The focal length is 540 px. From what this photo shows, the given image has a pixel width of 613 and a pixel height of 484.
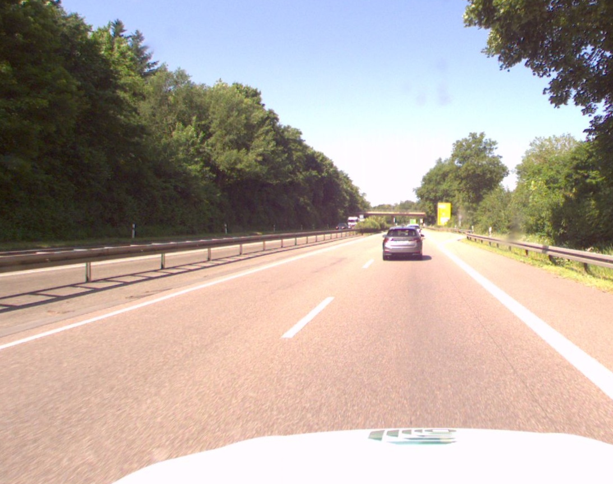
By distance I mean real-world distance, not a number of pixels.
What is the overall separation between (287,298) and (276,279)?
152 inches

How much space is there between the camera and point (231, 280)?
634 inches

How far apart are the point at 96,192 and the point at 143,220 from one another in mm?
8870

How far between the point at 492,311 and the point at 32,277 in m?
11.5

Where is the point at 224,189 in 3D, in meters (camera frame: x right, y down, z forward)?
(-10.06, -7.02, 74.81)

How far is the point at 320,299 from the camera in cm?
1148

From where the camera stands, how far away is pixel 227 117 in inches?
2805

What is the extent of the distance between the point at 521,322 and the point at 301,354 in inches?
140

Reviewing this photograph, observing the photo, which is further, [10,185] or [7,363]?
[10,185]

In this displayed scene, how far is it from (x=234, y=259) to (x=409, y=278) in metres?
10.6

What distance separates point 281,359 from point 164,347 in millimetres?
1827

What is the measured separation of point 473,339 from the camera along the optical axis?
6987 mm

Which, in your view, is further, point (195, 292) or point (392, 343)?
point (195, 292)

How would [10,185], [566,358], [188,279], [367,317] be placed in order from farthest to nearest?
[10,185] > [188,279] > [367,317] > [566,358]

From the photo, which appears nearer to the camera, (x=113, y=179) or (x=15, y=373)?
(x=15, y=373)

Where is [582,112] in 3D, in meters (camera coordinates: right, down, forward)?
(11.08, -5.10, 19.95)

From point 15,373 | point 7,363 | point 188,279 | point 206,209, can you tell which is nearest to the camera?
point 15,373

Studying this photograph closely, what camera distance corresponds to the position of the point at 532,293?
11.3 metres

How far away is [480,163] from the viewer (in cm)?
6347

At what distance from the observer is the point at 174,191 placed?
56691mm

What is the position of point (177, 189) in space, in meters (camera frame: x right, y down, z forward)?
(-11.96, -5.20, 56.30)

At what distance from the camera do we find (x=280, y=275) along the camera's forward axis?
17017 mm

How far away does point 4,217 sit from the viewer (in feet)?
115
